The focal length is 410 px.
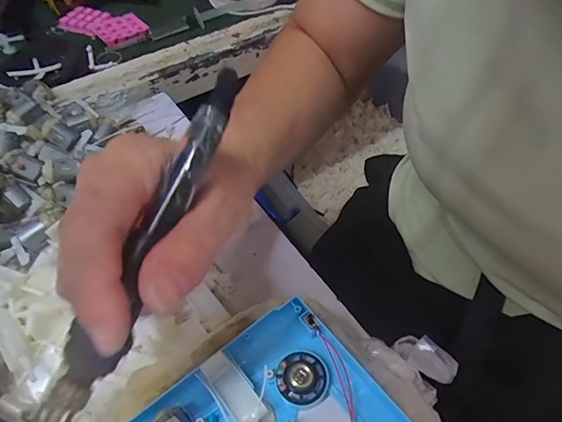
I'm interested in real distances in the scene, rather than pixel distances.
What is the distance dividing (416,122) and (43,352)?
28.5 centimetres

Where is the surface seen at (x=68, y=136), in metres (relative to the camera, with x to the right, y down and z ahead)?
(-0.189, -0.067, 0.362)

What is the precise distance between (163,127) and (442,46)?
0.278 metres

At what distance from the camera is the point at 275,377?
23.4 centimetres

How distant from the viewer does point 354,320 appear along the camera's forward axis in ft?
0.963

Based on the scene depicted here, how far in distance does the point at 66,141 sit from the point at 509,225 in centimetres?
35.5

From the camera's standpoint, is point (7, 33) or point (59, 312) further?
point (7, 33)

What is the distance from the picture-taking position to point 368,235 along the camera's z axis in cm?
49.1

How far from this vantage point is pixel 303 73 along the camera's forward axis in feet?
1.059

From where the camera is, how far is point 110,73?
454mm

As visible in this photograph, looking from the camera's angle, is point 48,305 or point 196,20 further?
point 196,20

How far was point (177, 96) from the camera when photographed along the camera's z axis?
48.2 centimetres

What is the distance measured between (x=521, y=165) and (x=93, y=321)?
22.1cm

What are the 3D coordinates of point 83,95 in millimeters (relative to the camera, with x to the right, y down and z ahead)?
(-207, -121, 426)

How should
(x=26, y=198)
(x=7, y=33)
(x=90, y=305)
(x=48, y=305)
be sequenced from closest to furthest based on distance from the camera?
(x=90, y=305)
(x=48, y=305)
(x=26, y=198)
(x=7, y=33)

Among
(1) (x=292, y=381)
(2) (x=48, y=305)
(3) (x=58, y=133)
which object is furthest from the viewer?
(3) (x=58, y=133)

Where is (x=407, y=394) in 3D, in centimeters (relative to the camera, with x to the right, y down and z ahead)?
(7.3, 10.6, 23.7)

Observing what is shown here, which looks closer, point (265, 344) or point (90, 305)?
point (90, 305)

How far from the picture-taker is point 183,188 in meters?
0.167

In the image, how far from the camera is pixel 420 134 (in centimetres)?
27.9

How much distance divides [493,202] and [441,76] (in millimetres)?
82

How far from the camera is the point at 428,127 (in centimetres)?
26.4

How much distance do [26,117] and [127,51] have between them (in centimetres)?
16.6
